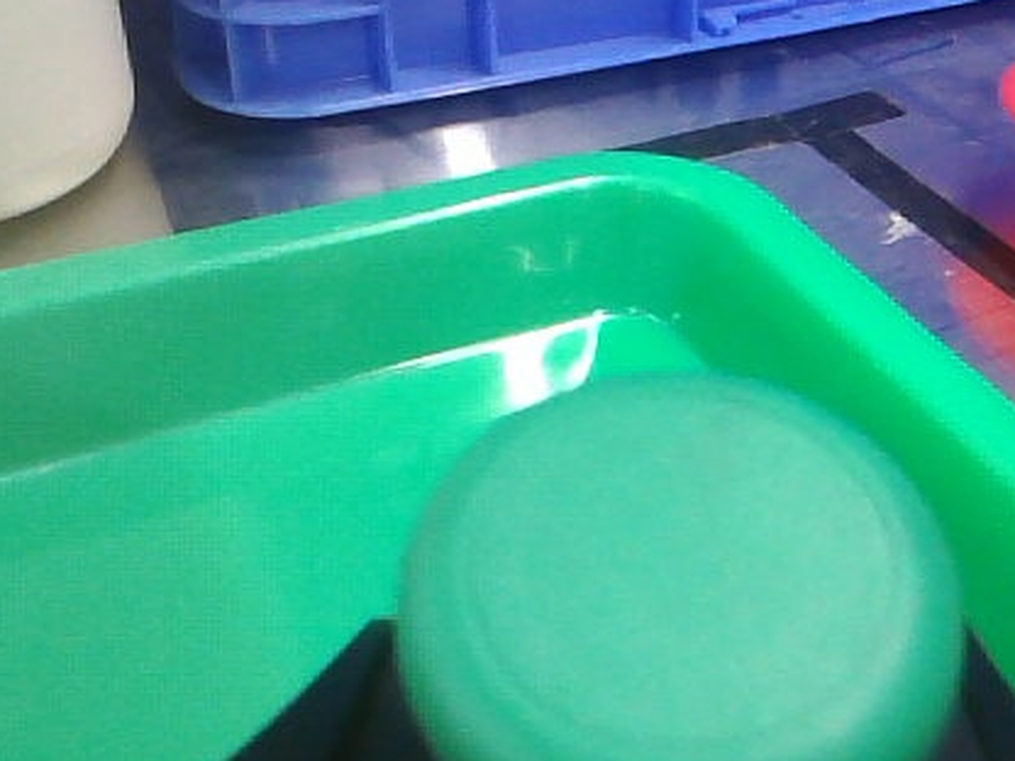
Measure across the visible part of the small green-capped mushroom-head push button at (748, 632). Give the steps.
True span ≈ 3.6 cm
Edge pixels: (401, 632), (960, 632)
Span in the image = 960 − 401 = 559 px
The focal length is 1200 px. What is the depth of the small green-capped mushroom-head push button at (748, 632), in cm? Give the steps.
Distance = focal length × true span ÷ span in the image = 1200 × 3.6 ÷ 559 = 7.7 cm
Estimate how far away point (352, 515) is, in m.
0.217
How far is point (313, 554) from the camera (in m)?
0.210
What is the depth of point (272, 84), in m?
0.315
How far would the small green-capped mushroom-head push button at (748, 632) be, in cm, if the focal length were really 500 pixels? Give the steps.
Distance = focal length × true span ÷ span in the image = 500 × 3.6 ÷ 559 = 3.2 cm
